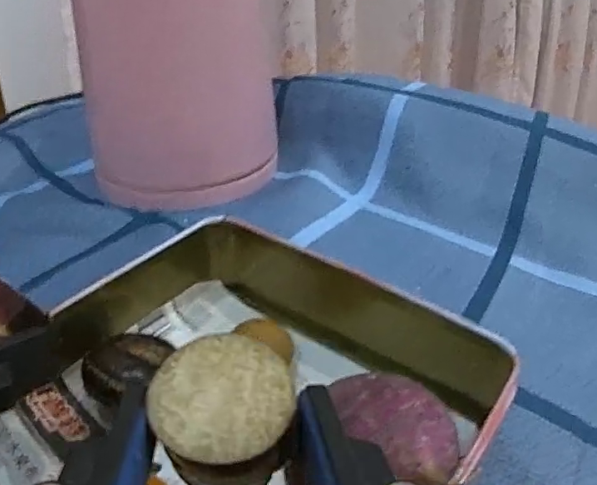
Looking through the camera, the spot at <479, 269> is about 11 in away.
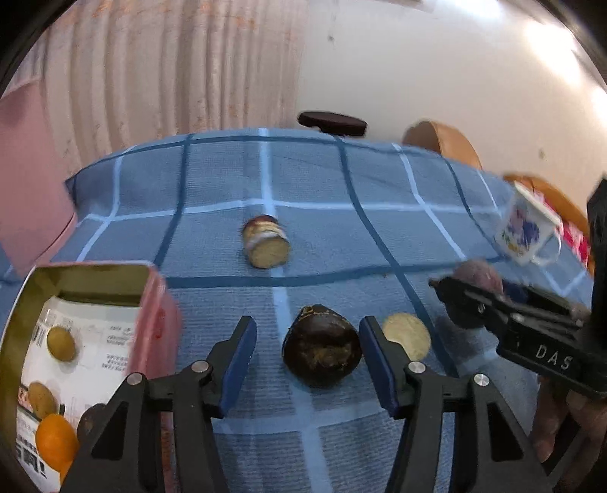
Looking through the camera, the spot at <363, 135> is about 69 in away.
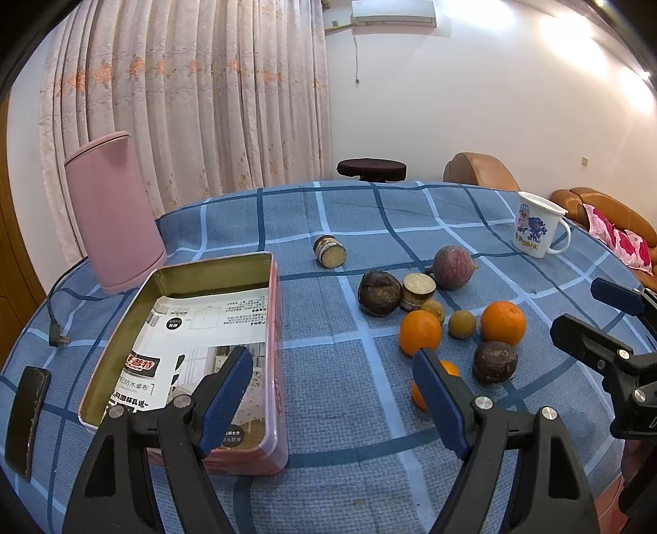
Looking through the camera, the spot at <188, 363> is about 7 in away.
